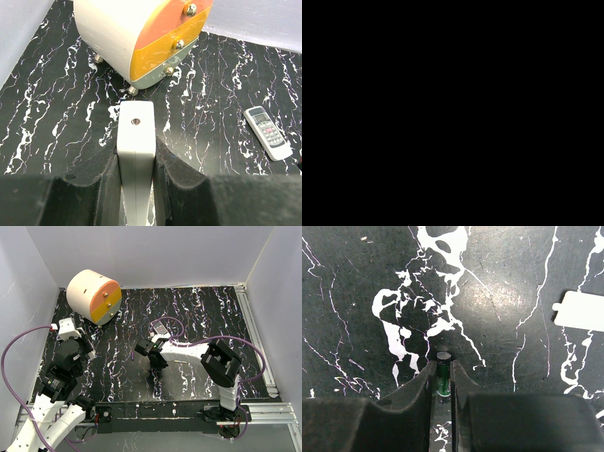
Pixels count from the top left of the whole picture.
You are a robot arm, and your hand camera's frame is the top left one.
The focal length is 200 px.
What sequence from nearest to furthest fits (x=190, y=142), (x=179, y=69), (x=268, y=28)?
(x=190, y=142), (x=179, y=69), (x=268, y=28)

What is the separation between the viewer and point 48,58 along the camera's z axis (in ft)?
1.628

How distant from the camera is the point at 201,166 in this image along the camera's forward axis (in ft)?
1.432

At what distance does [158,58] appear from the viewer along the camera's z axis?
0.396 meters

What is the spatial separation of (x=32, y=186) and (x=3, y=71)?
0.537 meters

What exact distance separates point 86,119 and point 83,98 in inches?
2.09

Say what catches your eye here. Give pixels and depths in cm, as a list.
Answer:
- white remote control (135, 134): 10.6 cm

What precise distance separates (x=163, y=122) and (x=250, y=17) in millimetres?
435

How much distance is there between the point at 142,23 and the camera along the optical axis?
29.8 centimetres

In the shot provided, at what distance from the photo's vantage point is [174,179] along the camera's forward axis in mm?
71

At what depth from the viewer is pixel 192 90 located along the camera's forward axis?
0.529 m

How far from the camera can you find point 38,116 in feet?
1.389

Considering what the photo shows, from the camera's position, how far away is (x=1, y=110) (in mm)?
414

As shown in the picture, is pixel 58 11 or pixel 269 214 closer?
pixel 269 214

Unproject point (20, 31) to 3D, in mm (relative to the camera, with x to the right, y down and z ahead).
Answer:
(-328, -205, 492)

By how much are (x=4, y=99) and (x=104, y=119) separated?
22.2cm

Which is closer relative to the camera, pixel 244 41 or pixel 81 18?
pixel 81 18

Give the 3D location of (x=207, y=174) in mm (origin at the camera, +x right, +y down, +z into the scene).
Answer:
(117, 130, 430)
